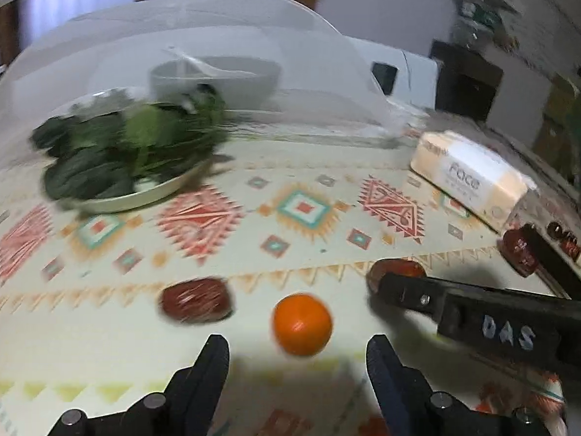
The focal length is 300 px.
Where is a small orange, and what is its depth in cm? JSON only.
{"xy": [302, 324], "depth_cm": 15.3}
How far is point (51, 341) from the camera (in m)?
0.143
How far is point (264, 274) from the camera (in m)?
0.208
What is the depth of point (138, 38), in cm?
30.3
